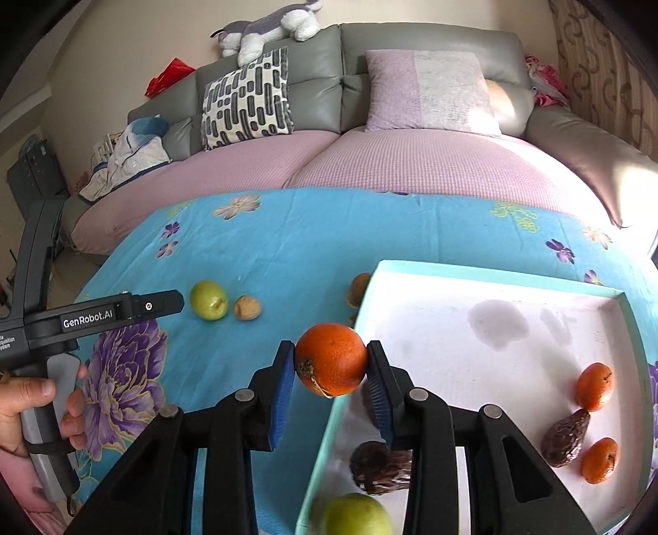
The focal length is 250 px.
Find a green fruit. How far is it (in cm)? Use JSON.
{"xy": [209, 299], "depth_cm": 22.1}
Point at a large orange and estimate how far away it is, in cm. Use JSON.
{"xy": [330, 353], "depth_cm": 10.1}
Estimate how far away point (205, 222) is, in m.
0.376
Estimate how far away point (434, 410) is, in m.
0.065
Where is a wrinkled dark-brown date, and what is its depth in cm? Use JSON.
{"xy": [380, 471], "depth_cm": 10.0}
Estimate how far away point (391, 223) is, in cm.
29.3
